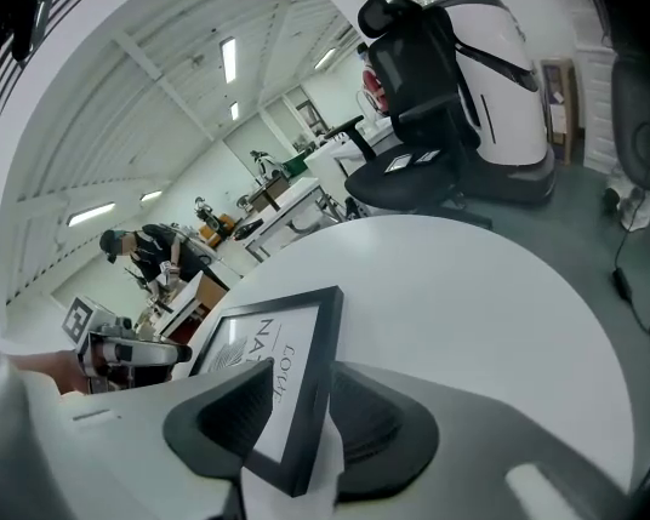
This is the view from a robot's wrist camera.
The camera sees pixel x=325, y=255 at a depth of 9.2 inches.
The camera sees pixel x=307, y=200 at a depth of 48.2 inches.
The camera sees pixel x=288, y=428 at a depth of 3.8 inches.
The camera sees pixel x=439, y=186 at a depth of 22.2 inches.
The camera sees pixel x=342, y=140 at a depth of 125.4 inches.
